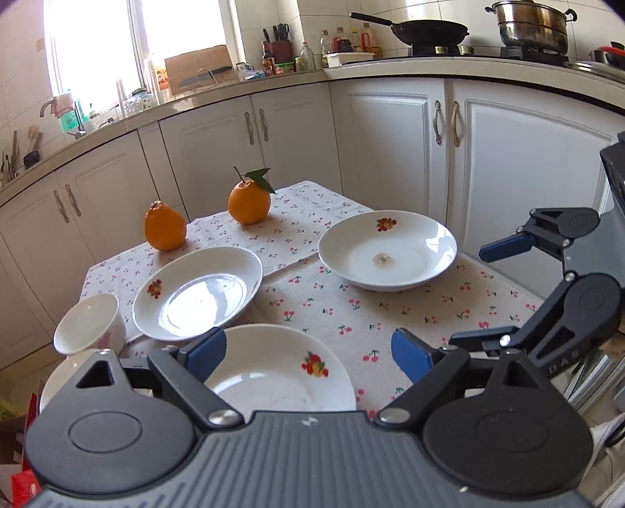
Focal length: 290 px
What's the camera's distance to the spot at pixel (70, 250)? (in millimetres)
Answer:
905mm.
If I'm looking through this camera, how far away is the spot at pixel (211, 440)? (in millimetres)
Answer:
50mm.
Which sits further from the lens, the spot at pixel (109, 71) or the spot at pixel (434, 382)?
Answer:
The spot at pixel (109, 71).
